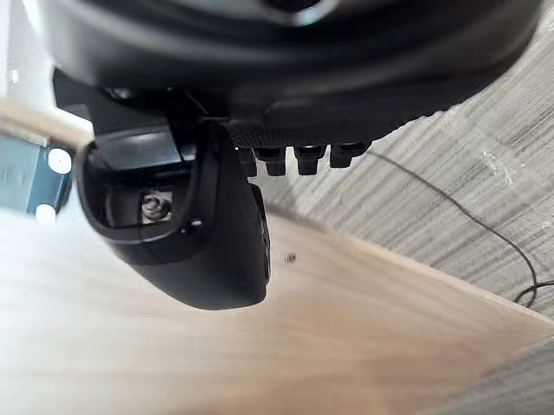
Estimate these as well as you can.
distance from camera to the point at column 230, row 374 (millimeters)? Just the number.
234

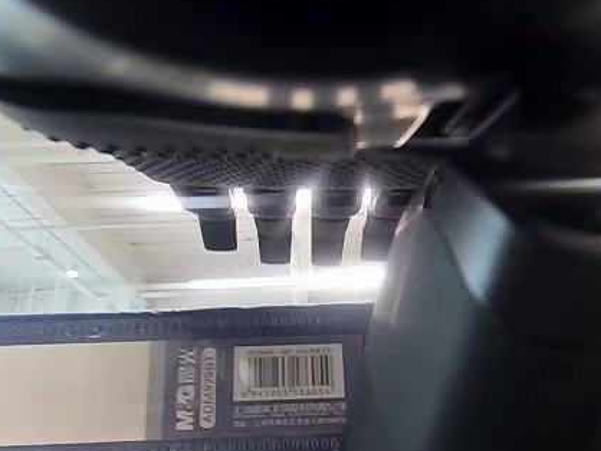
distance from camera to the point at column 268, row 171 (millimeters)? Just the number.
73

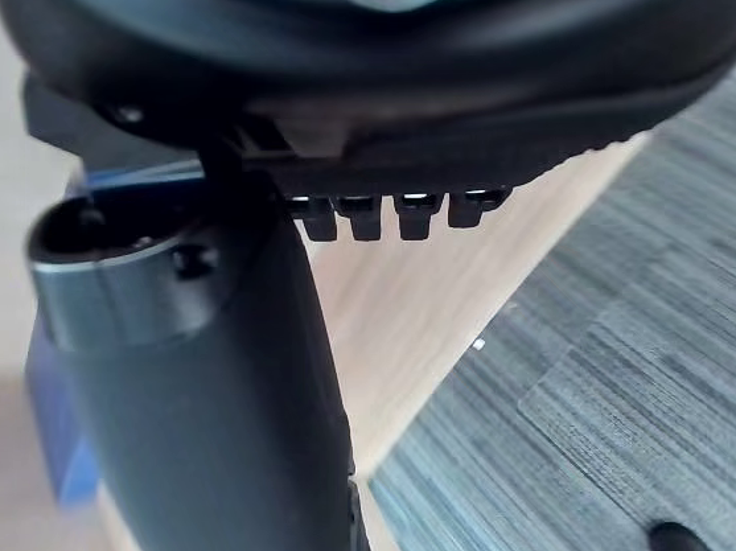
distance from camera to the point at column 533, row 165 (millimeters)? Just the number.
69

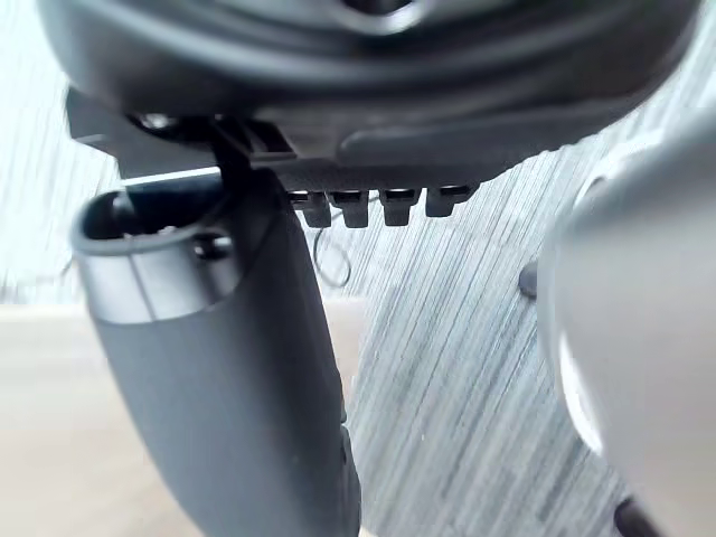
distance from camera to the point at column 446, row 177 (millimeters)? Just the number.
78

